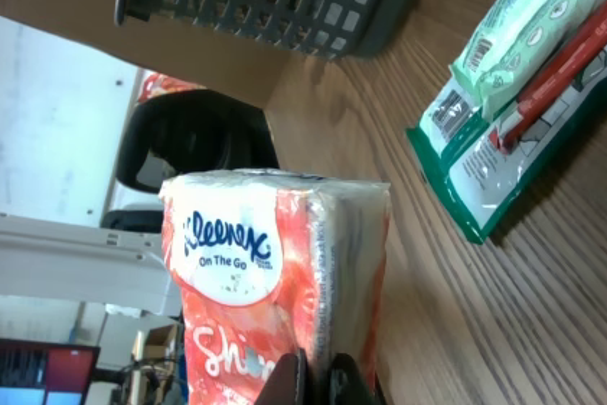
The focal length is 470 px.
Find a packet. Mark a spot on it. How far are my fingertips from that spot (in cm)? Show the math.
Where the fingertips would meet: at (317, 376), depth ≈ 9.5 cm
Packet: at (276, 235), depth ≈ 9.6 cm
Ahead = object depth − fingertip depth = 9.6 − 9.5 = 0.1 cm
Right of the fingertips ≈ -0.8 cm
Down from the fingertips ≈ -2.9 cm
Total distance = √(ahead² + right² + down²) = √(0.1² + (-0.8)² + (-2.9)²) = 3.0 cm
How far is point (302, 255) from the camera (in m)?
0.093
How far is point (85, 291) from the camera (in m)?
0.378
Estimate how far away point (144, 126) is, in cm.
148.3
